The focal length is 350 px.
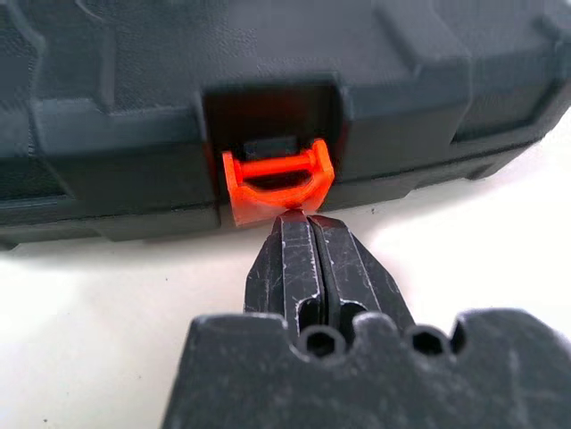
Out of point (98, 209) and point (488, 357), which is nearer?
point (488, 357)

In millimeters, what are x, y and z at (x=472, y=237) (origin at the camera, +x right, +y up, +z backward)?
(75, -10, -139)

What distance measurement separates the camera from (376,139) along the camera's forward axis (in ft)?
0.320

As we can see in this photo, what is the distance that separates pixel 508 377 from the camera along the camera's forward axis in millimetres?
44

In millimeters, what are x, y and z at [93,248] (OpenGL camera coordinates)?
(-68, -13, -126)

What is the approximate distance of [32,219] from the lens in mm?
99

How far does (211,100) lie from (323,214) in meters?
0.069

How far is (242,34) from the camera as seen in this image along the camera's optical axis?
9.7cm

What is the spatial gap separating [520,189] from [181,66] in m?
0.142

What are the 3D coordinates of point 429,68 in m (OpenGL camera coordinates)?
(0.039, 0.038, -0.093)

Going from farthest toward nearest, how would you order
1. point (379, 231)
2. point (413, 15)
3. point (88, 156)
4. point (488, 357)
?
point (379, 231)
point (413, 15)
point (88, 156)
point (488, 357)

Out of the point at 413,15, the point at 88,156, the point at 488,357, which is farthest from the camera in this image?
the point at 413,15

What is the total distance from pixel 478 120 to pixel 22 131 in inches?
4.80

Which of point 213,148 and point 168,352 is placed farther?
point 168,352

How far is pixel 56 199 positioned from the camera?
93mm

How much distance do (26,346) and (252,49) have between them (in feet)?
0.374

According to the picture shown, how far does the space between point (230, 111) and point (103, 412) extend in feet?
0.316

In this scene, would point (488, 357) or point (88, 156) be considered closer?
point (488, 357)

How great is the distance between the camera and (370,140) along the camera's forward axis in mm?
97

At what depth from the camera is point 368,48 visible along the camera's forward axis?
96 mm

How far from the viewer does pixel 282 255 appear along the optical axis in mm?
71

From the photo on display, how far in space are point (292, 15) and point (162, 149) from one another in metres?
0.055

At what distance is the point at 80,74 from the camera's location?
8.8 cm
